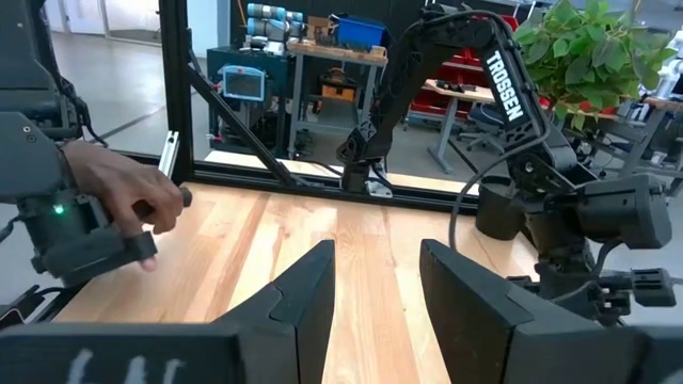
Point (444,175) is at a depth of 3.22 m.
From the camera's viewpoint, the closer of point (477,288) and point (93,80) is point (477,288).
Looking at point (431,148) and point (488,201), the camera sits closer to point (488,201).
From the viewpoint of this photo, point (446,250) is 0.09 m away.
